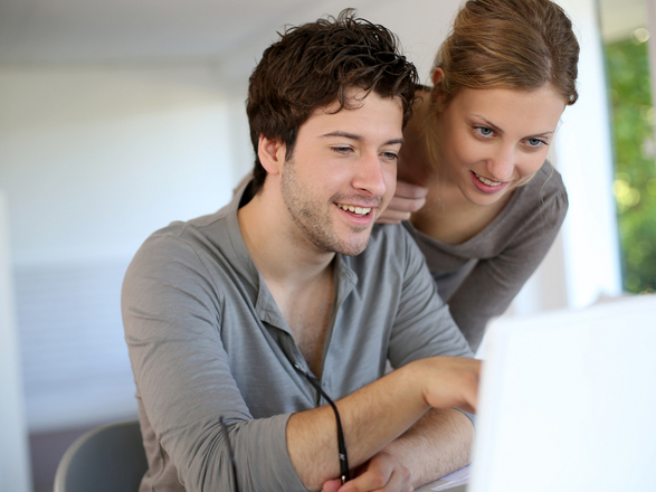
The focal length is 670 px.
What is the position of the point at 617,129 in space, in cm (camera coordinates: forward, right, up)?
(312, 135, 54)

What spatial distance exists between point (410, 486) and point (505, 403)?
453mm

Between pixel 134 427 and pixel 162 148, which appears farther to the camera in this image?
pixel 162 148

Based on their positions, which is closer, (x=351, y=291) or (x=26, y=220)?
(x=351, y=291)

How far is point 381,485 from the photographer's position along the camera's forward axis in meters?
0.78

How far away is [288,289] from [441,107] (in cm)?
41

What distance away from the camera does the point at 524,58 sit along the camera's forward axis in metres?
1.04

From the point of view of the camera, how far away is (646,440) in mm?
551

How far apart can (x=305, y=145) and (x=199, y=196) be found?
4.18 meters

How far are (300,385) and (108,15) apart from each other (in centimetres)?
328

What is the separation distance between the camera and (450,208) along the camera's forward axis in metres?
1.38

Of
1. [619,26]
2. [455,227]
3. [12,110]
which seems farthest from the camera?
[12,110]

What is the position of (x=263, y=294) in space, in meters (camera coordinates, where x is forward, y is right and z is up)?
(1.04, -0.10, -0.08)

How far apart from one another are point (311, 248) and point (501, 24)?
469mm

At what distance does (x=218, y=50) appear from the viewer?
4.71 meters

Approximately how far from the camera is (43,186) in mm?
4800

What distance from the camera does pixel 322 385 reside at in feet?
3.62

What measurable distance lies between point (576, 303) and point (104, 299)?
3.62 m

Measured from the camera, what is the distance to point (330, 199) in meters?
1.06

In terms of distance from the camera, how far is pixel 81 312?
4.73 m

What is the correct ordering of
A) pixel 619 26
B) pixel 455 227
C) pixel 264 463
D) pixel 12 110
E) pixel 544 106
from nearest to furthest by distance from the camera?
1. pixel 264 463
2. pixel 544 106
3. pixel 455 227
4. pixel 619 26
5. pixel 12 110

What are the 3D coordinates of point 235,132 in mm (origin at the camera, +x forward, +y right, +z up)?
(5113, -715, 874)

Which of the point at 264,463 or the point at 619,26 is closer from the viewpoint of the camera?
the point at 264,463
